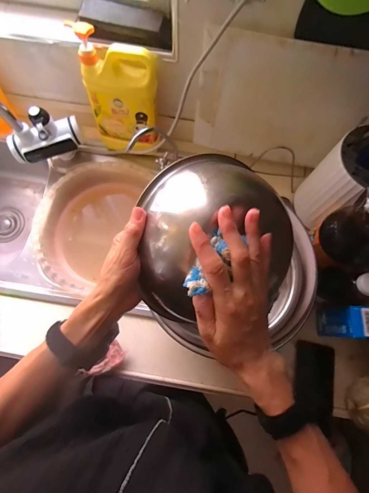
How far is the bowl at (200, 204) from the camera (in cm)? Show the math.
Opposite edges: (194, 155), (194, 322)
Real size ~ 18.8 cm
Size in the image = 322 - 155 = 167 px
Focal length ~ 280 px
Depth = focal length * real size / size in the image = 280 * 18.8 / 167 = 31.5 cm
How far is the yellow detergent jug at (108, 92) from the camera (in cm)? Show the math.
Opposite edges: (83, 22), (124, 149)
Real size ~ 28.8 cm
Size in the image = sqrt((124 - 83)**2 + (149 - 22)**2) = 133 px
Depth = focal length * real size / size in the image = 280 * 28.8 / 133 = 60.6 cm
